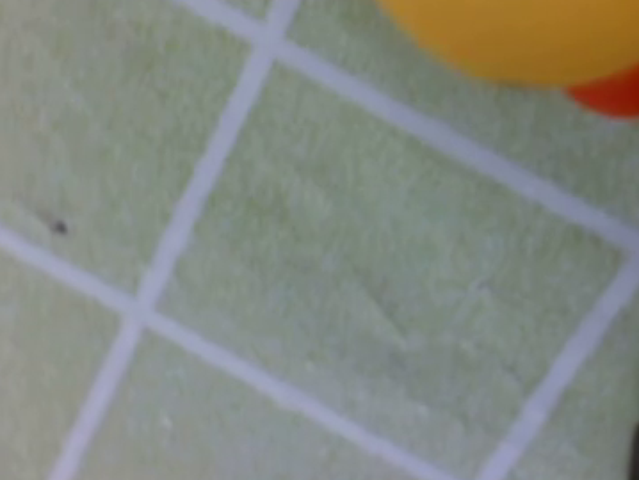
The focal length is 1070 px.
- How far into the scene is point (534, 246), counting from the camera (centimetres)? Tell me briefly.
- Around 12.9 centimetres.
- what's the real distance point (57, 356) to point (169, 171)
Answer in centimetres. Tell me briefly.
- Approximately 3.5 centimetres.
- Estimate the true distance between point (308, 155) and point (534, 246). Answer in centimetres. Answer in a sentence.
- I'd say 3.0 centimetres.
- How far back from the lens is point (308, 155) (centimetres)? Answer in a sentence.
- It's 13.3 centimetres away.
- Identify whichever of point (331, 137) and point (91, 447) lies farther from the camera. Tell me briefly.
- point (91, 447)
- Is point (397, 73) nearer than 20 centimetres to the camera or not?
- Yes
